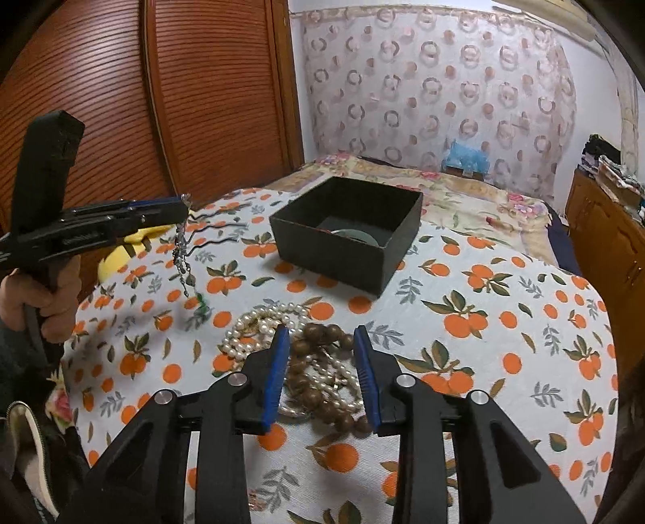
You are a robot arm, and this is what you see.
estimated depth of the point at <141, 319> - 233 millimeters
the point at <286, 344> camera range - 105 millimeters
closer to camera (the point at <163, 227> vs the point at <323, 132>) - The point at <163, 227>
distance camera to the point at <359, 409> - 153 millimeters
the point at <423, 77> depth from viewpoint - 1354 millimeters
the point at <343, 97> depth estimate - 1765 millimeters
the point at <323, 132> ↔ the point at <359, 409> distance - 2391 millimeters
